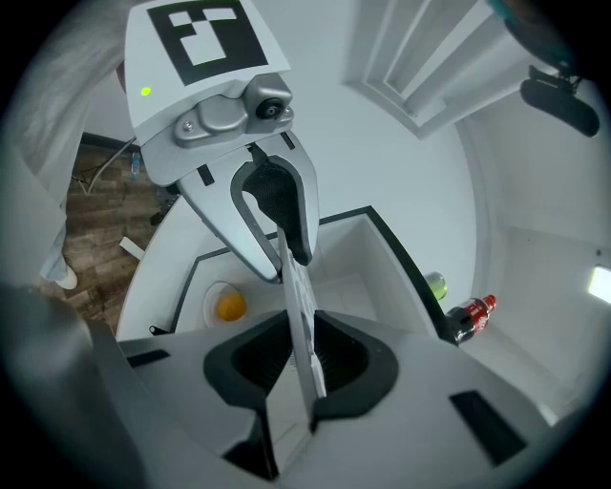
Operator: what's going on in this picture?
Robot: a robot gripper is holding a thin, flat item over a white bin with dark edges, with an orange round thing inside the bin and some drinks off to the right.
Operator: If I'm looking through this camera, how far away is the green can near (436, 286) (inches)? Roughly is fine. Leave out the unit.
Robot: 9
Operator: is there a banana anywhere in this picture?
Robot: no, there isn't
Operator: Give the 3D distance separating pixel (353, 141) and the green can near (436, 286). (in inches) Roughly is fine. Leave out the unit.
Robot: 34
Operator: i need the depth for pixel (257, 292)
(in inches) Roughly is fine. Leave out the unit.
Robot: 17
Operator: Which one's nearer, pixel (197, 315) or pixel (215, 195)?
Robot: pixel (215, 195)
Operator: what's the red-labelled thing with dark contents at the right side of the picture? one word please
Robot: bottle
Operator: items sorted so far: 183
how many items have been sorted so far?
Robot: 183 items
